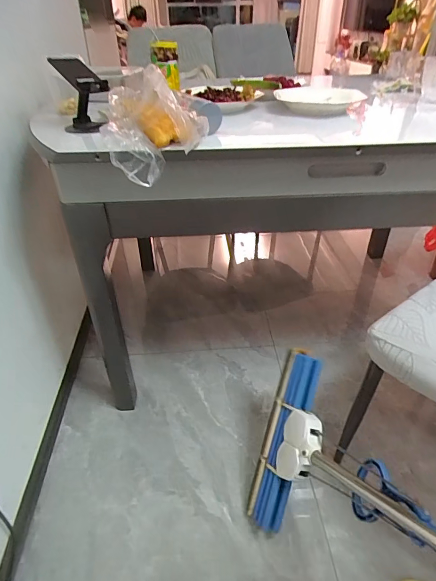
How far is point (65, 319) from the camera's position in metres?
1.021

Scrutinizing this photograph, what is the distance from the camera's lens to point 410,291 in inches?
62.30

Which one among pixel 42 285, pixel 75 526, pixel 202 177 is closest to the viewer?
pixel 202 177

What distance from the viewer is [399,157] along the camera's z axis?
65.8 centimetres

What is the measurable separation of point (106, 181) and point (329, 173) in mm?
403

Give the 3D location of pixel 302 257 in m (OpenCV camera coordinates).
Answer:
(0.422, -0.164, 1.874)

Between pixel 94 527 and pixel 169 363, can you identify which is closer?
pixel 94 527

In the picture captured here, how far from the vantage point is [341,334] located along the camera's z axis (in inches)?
50.62

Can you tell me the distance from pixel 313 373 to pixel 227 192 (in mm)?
429

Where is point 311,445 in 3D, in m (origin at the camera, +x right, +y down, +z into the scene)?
(0.183, 0.303, 0.732)

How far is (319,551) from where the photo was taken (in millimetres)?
781

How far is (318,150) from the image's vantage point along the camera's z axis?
633 millimetres

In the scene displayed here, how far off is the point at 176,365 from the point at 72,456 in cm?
38.5

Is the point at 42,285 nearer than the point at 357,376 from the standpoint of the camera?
Yes

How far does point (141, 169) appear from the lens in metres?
0.603

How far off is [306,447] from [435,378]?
274 millimetres

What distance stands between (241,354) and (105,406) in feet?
1.449

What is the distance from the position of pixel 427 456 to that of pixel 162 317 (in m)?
0.889

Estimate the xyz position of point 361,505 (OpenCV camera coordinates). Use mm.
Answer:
(238, 356, 617)

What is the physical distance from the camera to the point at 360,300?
1541 millimetres

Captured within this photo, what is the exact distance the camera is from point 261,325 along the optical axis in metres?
1.297

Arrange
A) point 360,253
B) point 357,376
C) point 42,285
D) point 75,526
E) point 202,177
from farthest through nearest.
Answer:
point 360,253, point 357,376, point 42,285, point 75,526, point 202,177
